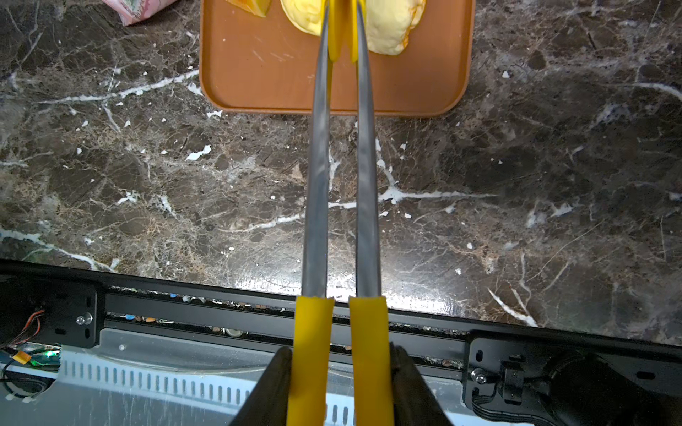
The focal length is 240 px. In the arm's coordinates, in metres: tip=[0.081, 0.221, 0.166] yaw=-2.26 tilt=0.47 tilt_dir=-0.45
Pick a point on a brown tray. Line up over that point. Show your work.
Brown tray: at (259, 56)
Spot straight below the gripper: (339, 355)
Offset right in the picture: about -0.103 m
Offset up in the picture: about 0.209 m
Picture right, in the arm's axes = (cos(yaw), sin(yaw)) = (cos(-2.26), sin(-2.26)) = (-0.636, -0.772)
Picture up, in the arm's axes = (-sin(yaw), cos(yaw)) = (0.772, -0.636)
Move = offset right * picture right + offset up * picture up = -0.103 * (-0.636, -0.772) + 0.209 * (0.772, -0.636) = (0.227, -0.053) m
Target = tip + move = (0.081, 0.221) + (0.227, -0.053) = (0.308, 0.168) m
Length of the move = sqrt(0.227^2 + (-0.053)^2) = 0.233 m
Lined up already (within 0.02 m)? 0.233 >= 0.02, so no
